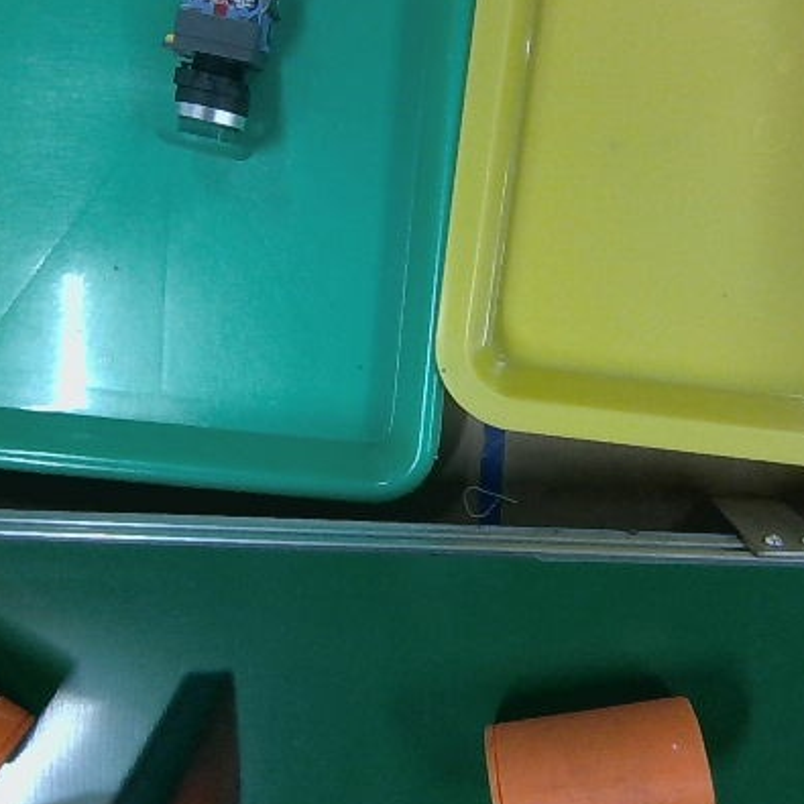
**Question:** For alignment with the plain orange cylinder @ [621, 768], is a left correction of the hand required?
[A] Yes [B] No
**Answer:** B

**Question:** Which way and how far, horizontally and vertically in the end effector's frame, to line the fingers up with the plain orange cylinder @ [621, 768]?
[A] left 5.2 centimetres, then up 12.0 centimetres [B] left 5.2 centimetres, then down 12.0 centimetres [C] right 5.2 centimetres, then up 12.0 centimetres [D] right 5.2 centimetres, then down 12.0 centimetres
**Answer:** D

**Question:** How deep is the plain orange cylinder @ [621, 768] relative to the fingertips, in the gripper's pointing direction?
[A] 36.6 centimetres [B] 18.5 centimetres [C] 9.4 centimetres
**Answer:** B

